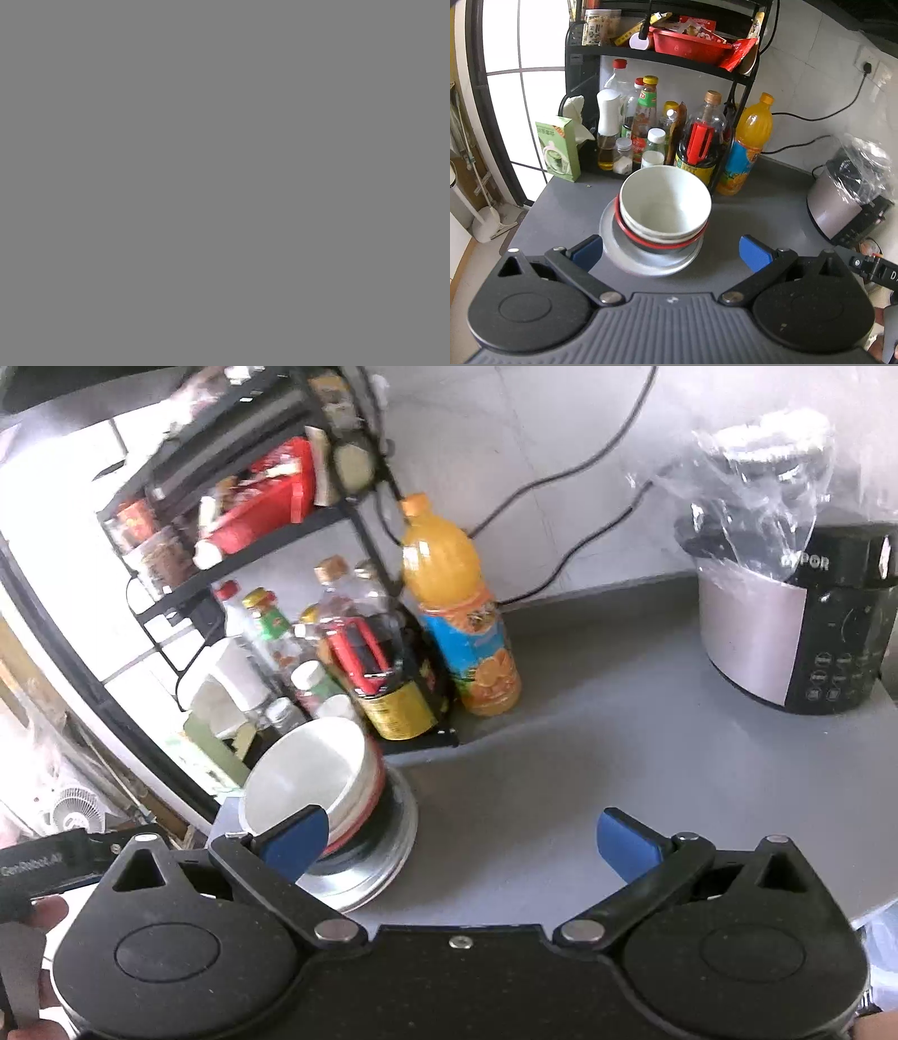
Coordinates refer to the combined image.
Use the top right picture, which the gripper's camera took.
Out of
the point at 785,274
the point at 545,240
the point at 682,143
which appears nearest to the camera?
the point at 785,274

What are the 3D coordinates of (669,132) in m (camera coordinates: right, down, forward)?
(-0.007, -0.130, 0.484)

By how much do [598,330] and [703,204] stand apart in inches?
13.38

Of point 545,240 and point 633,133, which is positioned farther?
point 633,133

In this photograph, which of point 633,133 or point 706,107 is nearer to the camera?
point 706,107

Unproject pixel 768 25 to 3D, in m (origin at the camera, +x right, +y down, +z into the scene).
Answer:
(0.254, -0.427, 0.382)

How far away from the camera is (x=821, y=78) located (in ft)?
1.436

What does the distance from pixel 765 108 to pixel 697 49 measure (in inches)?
7.77

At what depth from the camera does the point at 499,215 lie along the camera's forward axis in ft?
3.898

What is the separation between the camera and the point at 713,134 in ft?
1.465

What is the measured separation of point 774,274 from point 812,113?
26.36 inches

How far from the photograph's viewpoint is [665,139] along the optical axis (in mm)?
497

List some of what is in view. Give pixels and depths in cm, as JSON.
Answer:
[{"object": "top bowl", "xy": [664, 203], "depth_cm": 42.1}, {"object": "green box", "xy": [559, 148], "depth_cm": 43.9}, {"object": "red-rimmed bowl", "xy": [663, 247], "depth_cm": 32.6}, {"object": "orange juice bottle", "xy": [749, 145], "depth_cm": 45.8}, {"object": "silver plate", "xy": [623, 255], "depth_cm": 36.5}]

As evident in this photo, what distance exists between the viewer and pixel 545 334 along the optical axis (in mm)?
37

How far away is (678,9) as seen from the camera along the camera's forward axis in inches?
14.98

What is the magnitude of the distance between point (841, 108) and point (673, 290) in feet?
2.283

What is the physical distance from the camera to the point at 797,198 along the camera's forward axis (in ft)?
2.099

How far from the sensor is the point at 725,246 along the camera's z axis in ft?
1.546
